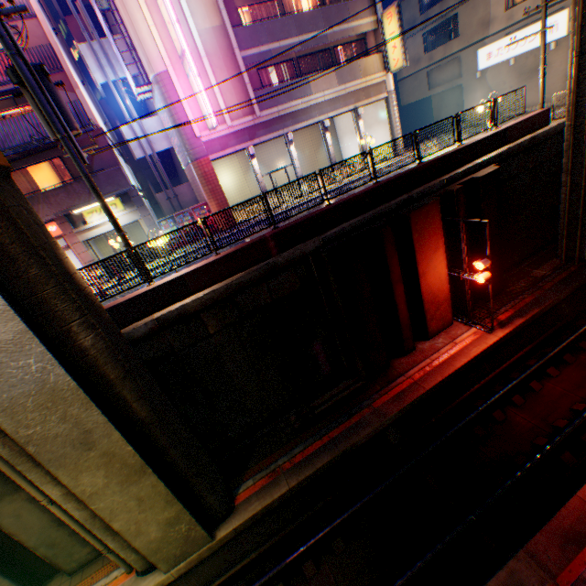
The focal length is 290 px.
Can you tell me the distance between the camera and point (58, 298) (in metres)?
5.95

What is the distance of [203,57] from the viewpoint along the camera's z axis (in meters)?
16.2

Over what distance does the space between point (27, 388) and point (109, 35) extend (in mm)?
19880

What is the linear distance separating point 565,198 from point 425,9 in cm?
2537

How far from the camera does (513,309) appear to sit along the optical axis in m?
13.2

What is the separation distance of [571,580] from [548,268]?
13.5 m

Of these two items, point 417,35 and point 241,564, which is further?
point 417,35

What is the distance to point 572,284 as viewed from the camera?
1331 centimetres

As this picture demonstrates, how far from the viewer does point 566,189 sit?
13344 millimetres

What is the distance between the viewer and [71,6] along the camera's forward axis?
17.0 meters

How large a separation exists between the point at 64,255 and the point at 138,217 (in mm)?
11944

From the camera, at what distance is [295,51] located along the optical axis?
59.3ft

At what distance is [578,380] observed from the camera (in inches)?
422

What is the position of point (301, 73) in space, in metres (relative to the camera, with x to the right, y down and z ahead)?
(0.60, -15.07, 20.14)

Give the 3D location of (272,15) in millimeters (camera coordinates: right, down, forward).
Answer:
(-1300, -17531, 18484)

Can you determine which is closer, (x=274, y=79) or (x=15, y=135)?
(x=15, y=135)

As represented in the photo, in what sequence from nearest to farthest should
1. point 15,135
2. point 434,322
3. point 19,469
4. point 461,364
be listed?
point 19,469, point 461,364, point 434,322, point 15,135

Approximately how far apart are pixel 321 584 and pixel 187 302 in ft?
29.1

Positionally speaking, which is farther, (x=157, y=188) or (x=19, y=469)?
(x=157, y=188)

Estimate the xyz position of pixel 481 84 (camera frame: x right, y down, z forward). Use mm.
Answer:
(16055, -17773, 25000)

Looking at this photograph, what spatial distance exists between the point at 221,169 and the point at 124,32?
33.1 ft

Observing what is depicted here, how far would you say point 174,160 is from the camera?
82.1 feet

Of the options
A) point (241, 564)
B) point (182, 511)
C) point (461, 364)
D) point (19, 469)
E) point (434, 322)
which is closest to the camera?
point (19, 469)
